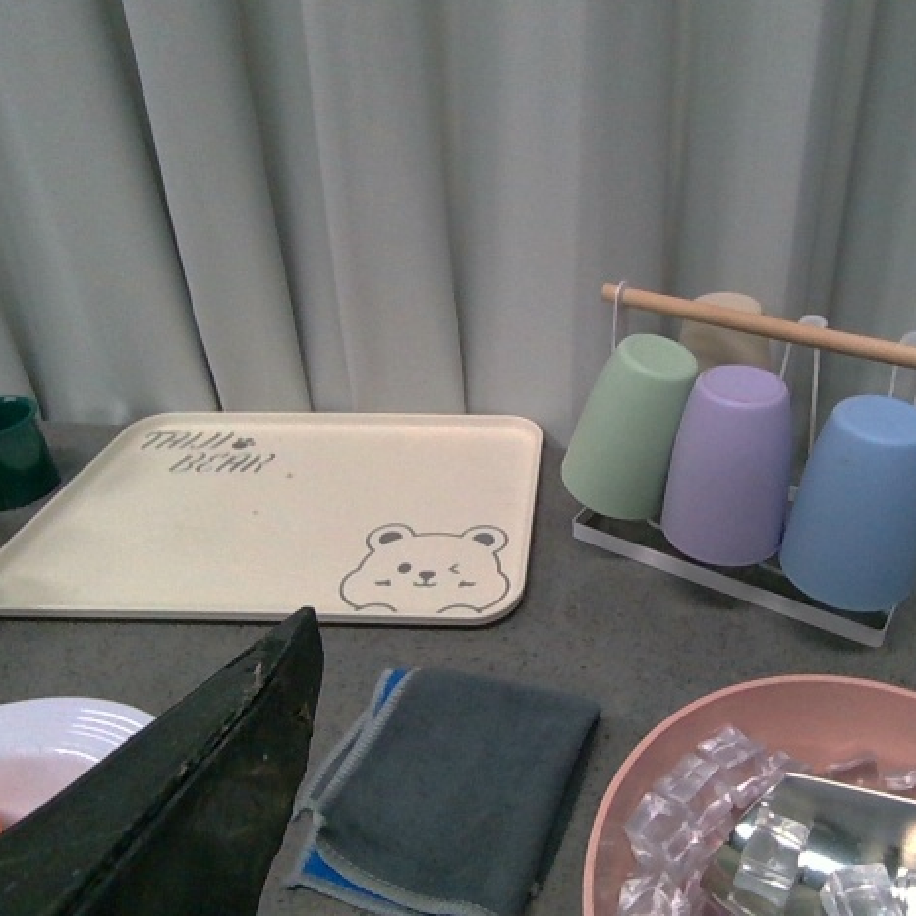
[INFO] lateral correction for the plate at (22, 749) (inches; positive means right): -11.3
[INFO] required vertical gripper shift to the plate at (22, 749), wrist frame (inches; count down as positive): 10.3
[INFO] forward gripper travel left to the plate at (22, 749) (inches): 7.6
